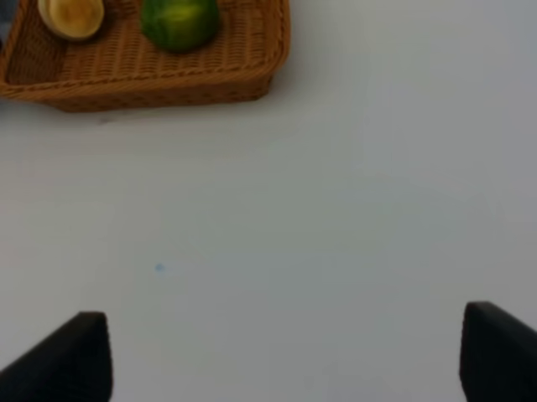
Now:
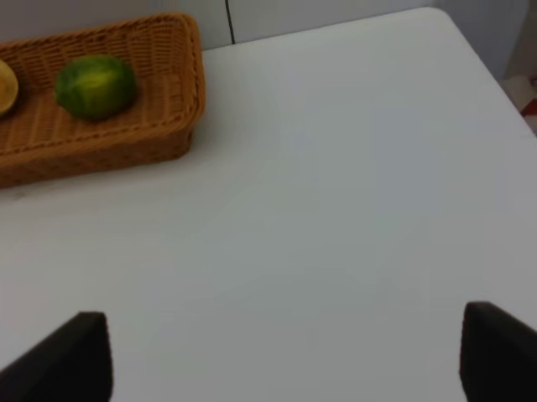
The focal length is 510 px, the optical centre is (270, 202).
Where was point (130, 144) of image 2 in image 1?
[212, 85]
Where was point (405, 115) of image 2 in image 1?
[497, 77]
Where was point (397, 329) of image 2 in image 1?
[458, 301]
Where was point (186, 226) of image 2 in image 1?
[259, 172]
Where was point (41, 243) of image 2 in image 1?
[122, 172]
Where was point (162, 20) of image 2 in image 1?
out of view
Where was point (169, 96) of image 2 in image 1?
[251, 33]
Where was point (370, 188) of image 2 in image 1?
[449, 154]
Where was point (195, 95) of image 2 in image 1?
[280, 39]
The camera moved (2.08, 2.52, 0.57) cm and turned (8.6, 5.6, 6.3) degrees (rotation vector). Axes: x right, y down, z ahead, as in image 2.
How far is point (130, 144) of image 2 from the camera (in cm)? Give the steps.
Match in image 1: (212, 85)
Lens distortion: small
Corrected for the turn = (212, 85) rotated by (-8.6, -5.6, -6.3) degrees = (154, 172)
Disparity in y = 172 - 144 = 28 px
Pixels from centre = 172 - 202 = -30 px
Depth = (focal length * move down - pixels from centre * move ahead) / disparity = (510 * 2.52 - (-30) * 0.57) / 28 = (1285.2 - (-17.1)) / 28 = 1302.3 / 28 = 46.5 cm
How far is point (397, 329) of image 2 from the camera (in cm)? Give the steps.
Match in image 1: (458, 301)
Lens distortion: small
Corrected for the turn = (458, 301) rotated by (-8.6, -5.6, -6.3) degrees = (423, 360)
Disparity in y = 360 - 329 = 31 px
Pixels from centre = 360 - 202 = 158 px
Depth = (focal length * move down - pixels from centre * move ahead) / disparity = (510 * 2.52 - 158 * 0.57) / 31 = (1285.2 - 90.06) / 31 = 1195.14 / 31 = 38.6 cm
